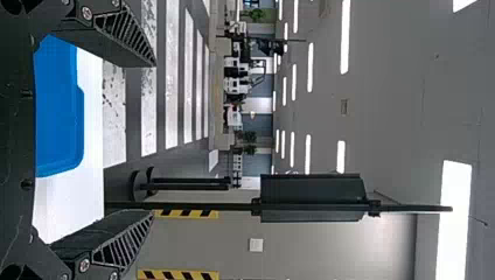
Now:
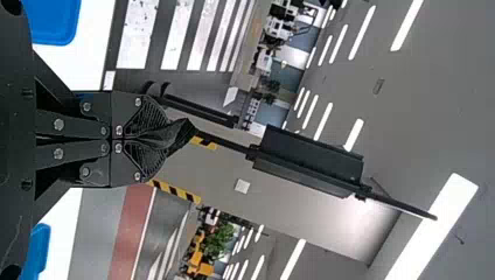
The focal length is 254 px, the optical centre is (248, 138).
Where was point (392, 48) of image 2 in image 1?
[342, 71]
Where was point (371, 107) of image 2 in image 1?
[346, 127]
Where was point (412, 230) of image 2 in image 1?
[436, 228]
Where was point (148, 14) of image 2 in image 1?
[119, 111]
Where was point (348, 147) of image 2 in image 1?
[341, 170]
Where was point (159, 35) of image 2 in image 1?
[132, 126]
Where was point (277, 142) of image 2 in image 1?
[275, 189]
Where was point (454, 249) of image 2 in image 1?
[483, 233]
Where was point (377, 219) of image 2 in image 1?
[398, 231]
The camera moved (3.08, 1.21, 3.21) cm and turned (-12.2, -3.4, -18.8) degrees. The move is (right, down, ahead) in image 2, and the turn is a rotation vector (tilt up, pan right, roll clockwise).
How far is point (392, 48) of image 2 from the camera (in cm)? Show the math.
Match in image 1: (342, 71)
Lens distortion: small
With the camera's turn undone = (342, 71) rotated by (12.2, 3.4, 18.8) degrees = (394, 48)
Parallax in x = 394 - 392 = 2 px, too small to triangulate
Estimated depth ~ 384.4 cm
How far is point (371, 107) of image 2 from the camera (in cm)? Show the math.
Match in image 1: (346, 127)
Lens distortion: small
With the camera's turn undone = (346, 127) rotated by (12.2, 3.4, 18.8) degrees = (373, 108)
Parallax in x = 373 - 371 = 2 px, too small to triangulate
Estimated depth ~ 384.5 cm
